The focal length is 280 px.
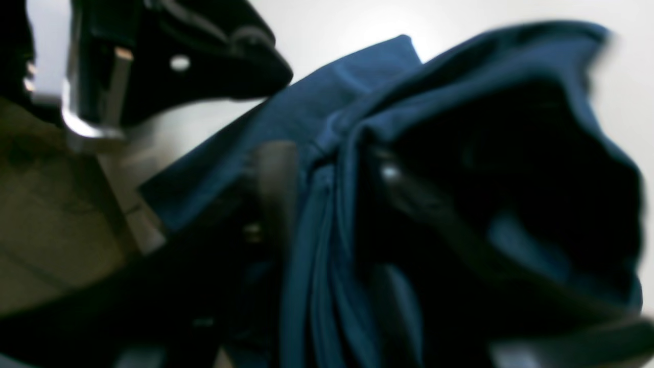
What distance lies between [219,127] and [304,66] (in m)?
0.068

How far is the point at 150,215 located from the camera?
0.157 m

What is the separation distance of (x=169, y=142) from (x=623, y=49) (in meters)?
0.315

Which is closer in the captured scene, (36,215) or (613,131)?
(613,131)

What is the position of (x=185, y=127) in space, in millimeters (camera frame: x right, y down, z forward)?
(-91, -36, 178)

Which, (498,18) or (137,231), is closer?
(137,231)

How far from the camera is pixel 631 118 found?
184 millimetres

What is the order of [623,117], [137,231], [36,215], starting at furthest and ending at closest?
1. [36,215]
2. [623,117]
3. [137,231]

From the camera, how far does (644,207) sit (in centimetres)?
15.8

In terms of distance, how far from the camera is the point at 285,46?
0.191m

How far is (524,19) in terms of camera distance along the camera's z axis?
0.635ft

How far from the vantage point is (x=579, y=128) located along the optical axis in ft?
0.517

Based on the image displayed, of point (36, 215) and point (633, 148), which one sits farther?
point (36, 215)

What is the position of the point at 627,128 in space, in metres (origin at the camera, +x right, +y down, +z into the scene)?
(0.199, -0.037, 0.182)

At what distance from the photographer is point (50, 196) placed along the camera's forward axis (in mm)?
901

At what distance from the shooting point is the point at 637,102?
18.6cm

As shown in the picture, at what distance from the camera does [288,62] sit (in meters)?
0.188

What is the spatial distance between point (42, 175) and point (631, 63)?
1361 mm

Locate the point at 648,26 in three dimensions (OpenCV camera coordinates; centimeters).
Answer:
(23.2, -11.4, 19.6)

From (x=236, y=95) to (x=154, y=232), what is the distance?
3.54 inches

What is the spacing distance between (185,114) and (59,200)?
106.5 centimetres

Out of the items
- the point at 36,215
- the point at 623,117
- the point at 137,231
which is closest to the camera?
the point at 137,231

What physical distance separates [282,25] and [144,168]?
132 millimetres
